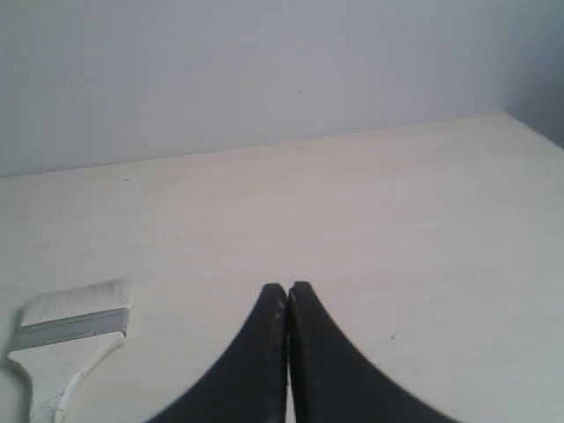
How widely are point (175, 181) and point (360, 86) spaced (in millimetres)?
308

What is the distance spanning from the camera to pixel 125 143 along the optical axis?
2.187 feet

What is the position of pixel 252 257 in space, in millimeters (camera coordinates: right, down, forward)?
(-30, 67, 462)

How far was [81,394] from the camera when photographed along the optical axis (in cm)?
33.9

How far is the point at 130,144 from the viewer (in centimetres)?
66.8

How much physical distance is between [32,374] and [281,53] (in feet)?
1.56

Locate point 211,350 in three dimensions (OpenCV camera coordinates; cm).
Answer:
(-5.7, 12.9, 36.4)

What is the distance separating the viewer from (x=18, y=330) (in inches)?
15.78

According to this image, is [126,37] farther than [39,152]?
No

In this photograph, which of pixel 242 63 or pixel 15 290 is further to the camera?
pixel 242 63

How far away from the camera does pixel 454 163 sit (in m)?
0.60

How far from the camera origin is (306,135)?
2.270ft

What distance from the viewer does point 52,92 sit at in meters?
0.61

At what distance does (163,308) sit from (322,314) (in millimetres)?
342

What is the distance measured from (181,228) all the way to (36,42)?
31.7 cm

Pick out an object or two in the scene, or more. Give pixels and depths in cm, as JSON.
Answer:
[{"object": "brush", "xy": [66, 338], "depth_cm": 38.6}]

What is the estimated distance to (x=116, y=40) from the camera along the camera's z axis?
0.58 metres

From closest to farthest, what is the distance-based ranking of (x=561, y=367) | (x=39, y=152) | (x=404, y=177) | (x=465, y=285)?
(x=561, y=367)
(x=465, y=285)
(x=404, y=177)
(x=39, y=152)
